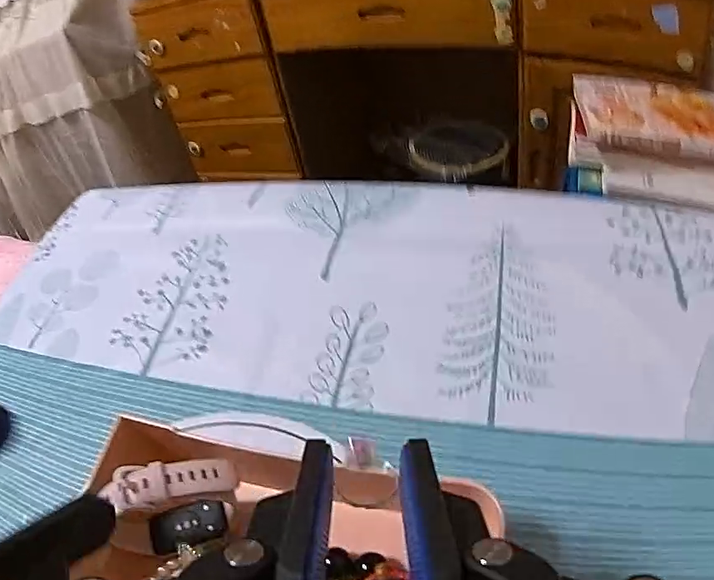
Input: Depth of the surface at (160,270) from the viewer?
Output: about 36cm
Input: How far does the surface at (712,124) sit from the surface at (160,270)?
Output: about 71cm
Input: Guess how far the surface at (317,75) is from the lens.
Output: about 111cm
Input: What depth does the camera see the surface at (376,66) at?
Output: about 124cm
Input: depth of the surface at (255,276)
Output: about 34cm
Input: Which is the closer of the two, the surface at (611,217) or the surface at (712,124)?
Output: the surface at (611,217)
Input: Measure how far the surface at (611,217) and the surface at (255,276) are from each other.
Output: about 25cm
